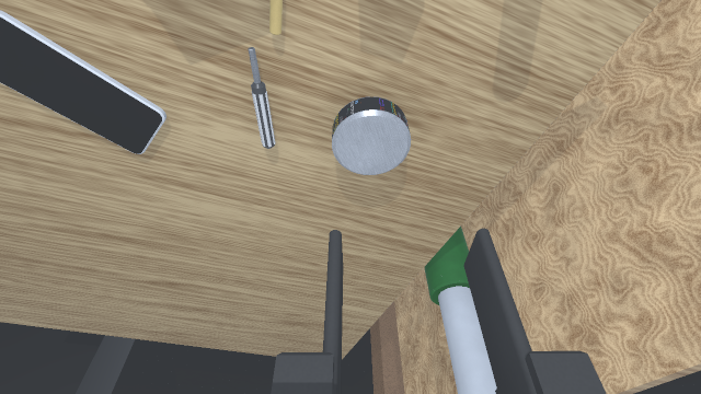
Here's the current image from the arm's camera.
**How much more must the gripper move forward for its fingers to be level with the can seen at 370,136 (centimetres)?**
Approx. 22.2 centimetres

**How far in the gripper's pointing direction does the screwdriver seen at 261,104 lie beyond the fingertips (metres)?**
Approx. 0.241 metres

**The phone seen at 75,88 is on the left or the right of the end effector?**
Left

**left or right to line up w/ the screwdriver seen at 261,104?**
Left

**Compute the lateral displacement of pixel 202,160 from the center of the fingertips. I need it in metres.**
Left: 0.202 metres

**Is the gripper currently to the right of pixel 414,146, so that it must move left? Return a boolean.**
False

